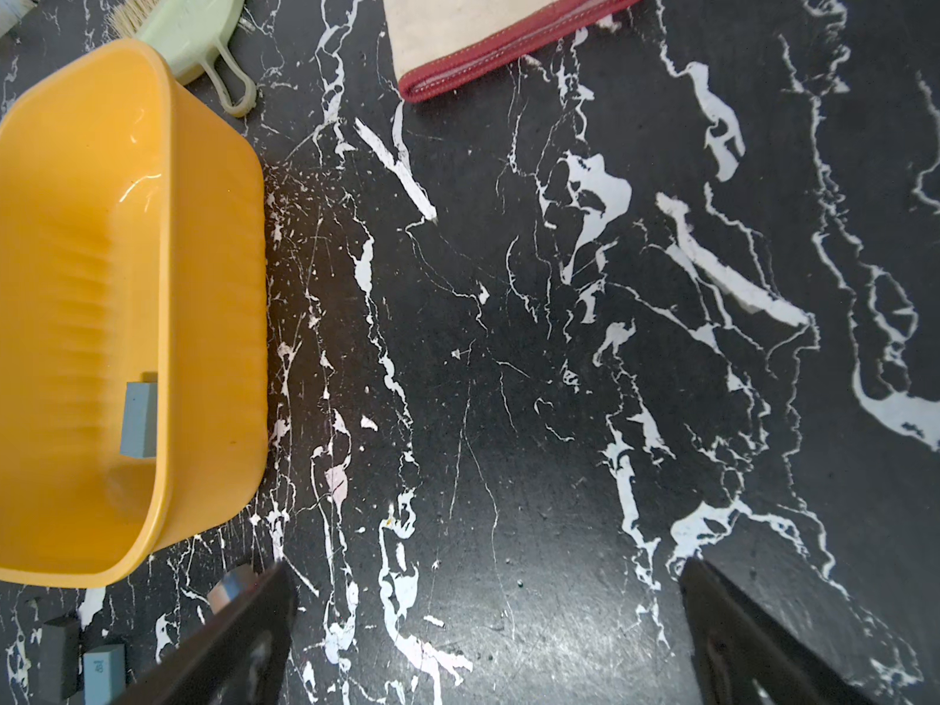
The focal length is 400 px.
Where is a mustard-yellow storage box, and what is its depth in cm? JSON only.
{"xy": [220, 317], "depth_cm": 19.5}
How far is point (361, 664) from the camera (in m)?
0.200
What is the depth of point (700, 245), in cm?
16.4
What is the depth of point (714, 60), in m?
0.168
